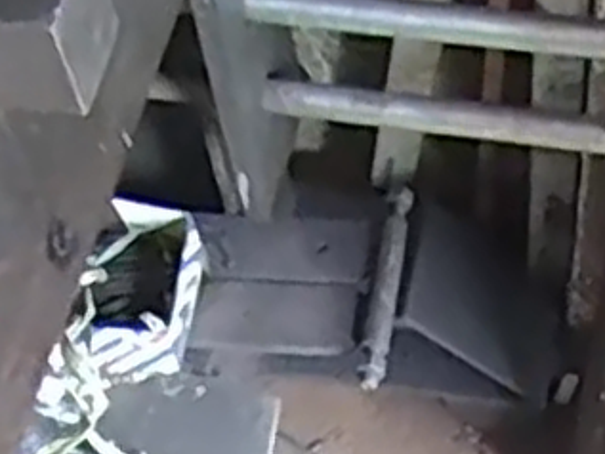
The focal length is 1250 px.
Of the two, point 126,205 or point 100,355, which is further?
point 126,205

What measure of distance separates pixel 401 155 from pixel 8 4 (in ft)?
2.851

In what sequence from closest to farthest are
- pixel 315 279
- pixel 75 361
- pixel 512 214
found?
pixel 75 361 < pixel 315 279 < pixel 512 214

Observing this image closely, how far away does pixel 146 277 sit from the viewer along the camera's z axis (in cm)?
107.3

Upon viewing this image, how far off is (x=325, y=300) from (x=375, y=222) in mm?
102

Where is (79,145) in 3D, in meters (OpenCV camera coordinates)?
(-0.111, -0.041, 0.642)

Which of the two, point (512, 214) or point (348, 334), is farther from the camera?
point (512, 214)

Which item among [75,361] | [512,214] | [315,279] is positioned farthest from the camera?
[512,214]

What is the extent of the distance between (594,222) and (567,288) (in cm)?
15.4

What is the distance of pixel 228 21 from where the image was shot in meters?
0.808

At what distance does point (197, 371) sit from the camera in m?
1.065

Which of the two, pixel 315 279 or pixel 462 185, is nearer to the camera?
pixel 315 279

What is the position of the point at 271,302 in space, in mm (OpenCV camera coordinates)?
(-26, 65, 1078)

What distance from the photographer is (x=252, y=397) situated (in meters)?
1.045

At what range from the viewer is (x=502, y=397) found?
1.307m

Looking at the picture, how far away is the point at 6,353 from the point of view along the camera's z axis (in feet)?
1.926

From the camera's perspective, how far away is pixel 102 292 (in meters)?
1.067

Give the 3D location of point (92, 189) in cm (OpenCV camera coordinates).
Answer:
(-10.8, -1.9, 66.4)

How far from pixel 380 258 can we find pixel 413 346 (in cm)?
23.9

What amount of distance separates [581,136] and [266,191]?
0.240 meters

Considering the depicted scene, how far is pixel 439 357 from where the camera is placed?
1292mm

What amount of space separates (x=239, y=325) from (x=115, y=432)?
0.442 feet

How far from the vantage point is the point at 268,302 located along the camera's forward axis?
107.9cm
